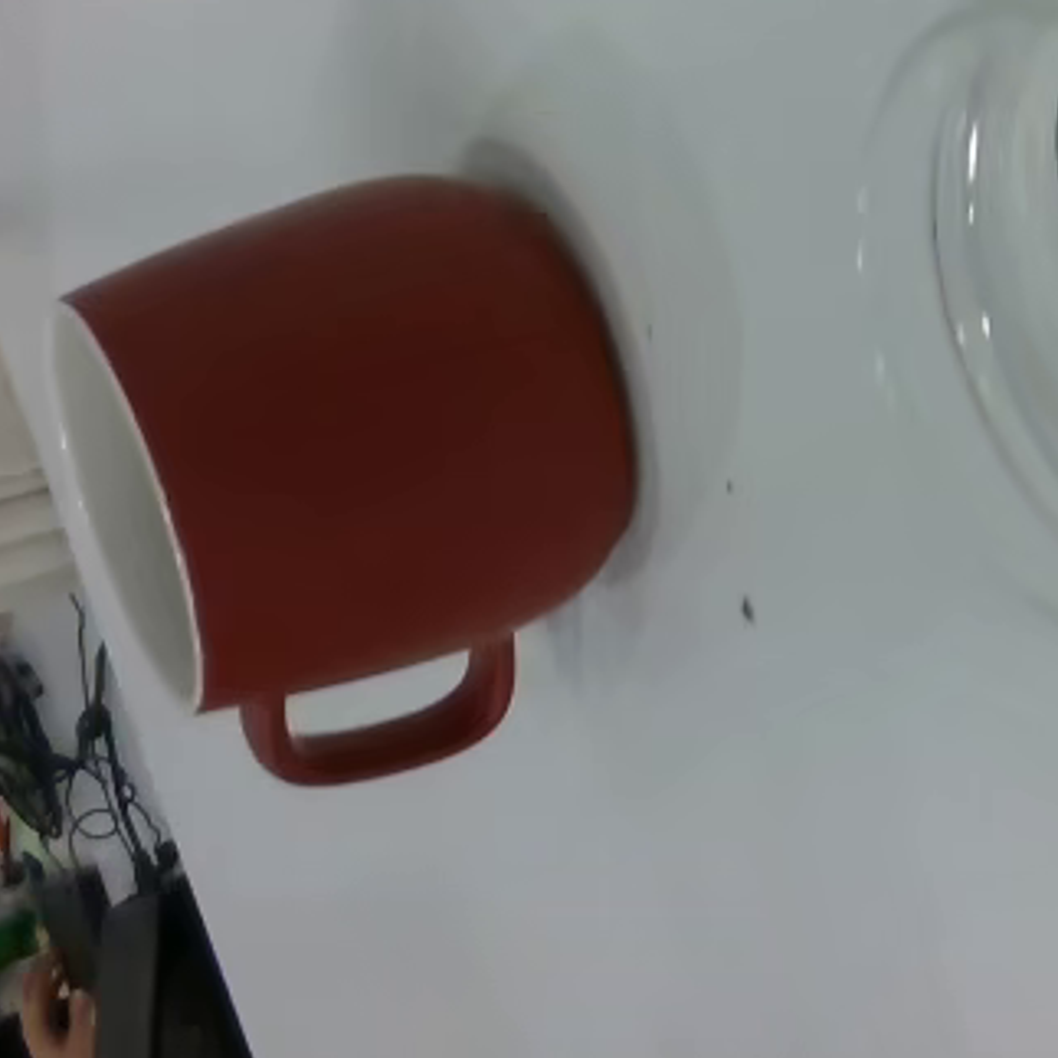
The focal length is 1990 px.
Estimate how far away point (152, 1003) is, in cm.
131.7
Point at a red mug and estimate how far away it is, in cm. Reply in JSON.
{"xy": [345, 427], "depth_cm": 34.2}
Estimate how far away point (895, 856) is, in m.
0.34
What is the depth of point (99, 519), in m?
0.39
